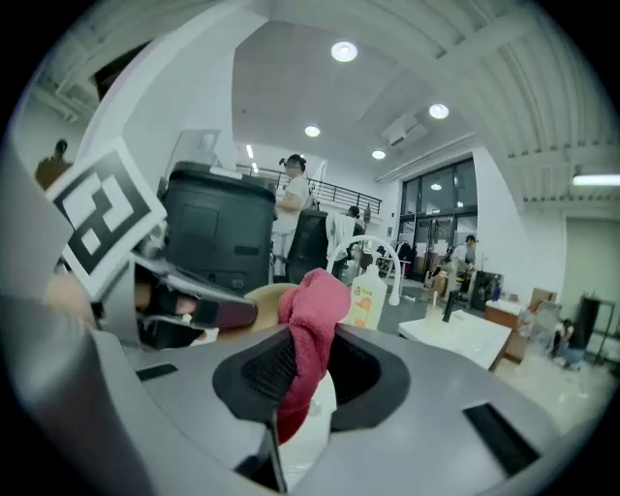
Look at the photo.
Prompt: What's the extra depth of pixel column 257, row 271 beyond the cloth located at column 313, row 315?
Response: 0.63 metres

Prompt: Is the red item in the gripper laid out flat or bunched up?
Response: It is bunched up between the gripper's jaws.

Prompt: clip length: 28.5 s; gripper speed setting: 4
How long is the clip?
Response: The clip is 28.5 s long.

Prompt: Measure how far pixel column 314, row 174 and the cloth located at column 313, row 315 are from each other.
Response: 6.61 metres

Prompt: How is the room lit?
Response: It is brightly lit by ceiling lights.

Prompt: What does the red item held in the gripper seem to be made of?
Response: Soft fabric

